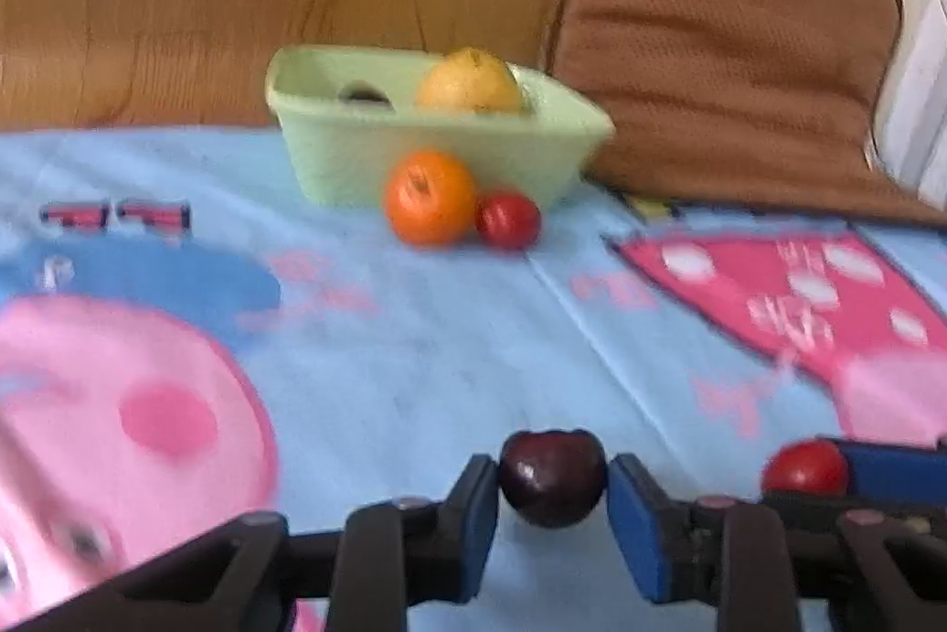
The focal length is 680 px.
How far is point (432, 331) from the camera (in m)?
0.24
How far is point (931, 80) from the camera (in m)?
0.62
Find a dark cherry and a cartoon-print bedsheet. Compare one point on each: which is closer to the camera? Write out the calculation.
Dark cherry: pixel (551, 476), depth ≈ 14.5 cm
Cartoon-print bedsheet: pixel (409, 353), depth ≈ 22.6 cm
Depths: 14.5 < 22.6
Answer: dark cherry
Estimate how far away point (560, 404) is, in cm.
22.1
